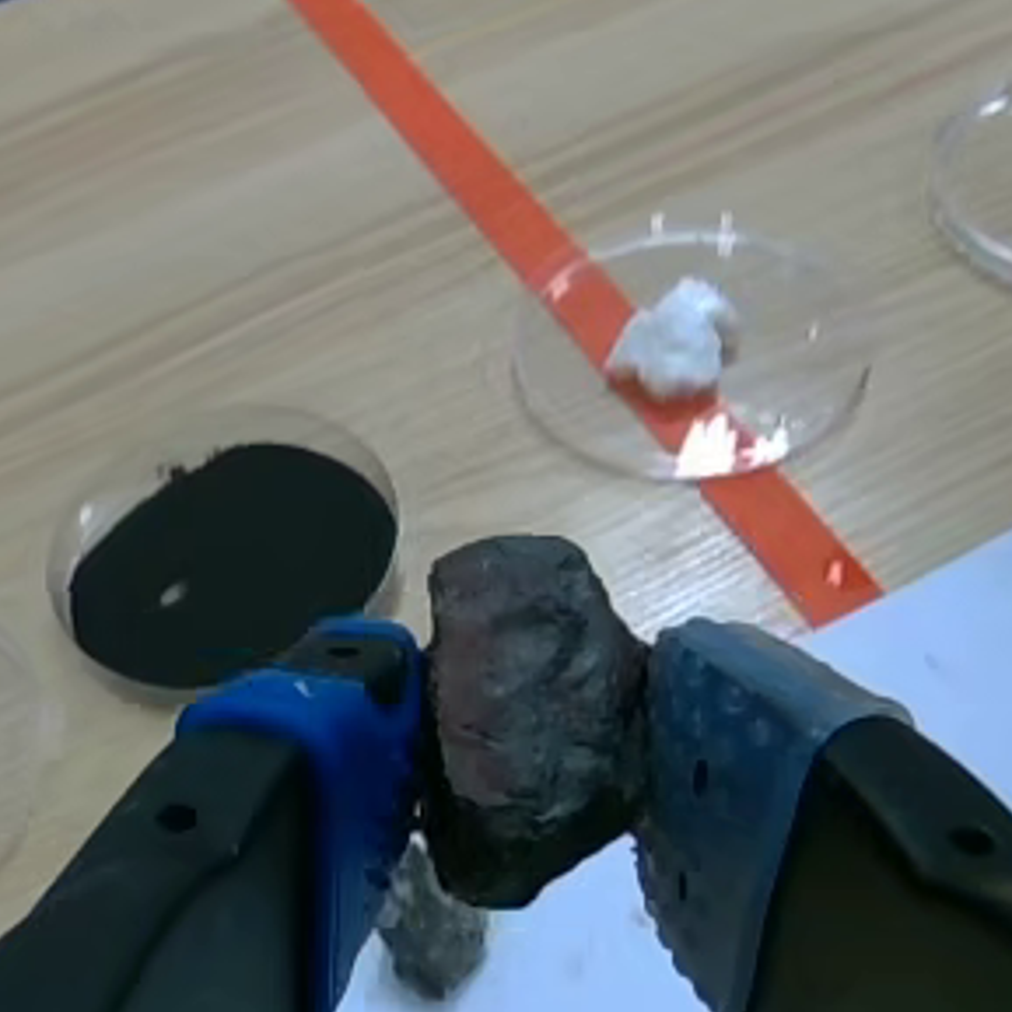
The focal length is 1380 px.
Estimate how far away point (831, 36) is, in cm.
42.4
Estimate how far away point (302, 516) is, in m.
0.343
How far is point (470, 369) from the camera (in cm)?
36.7
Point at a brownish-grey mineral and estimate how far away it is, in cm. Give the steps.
Location: (530, 772)
Edge pixels: (535, 537), (535, 894)
Size in the image = 894 − 537 = 357 px
Physical size ≈ 3.3 cm
Distance from the camera = focal length × physical size / size in the image = 1380 × 3.3 / 357 = 12.8 cm
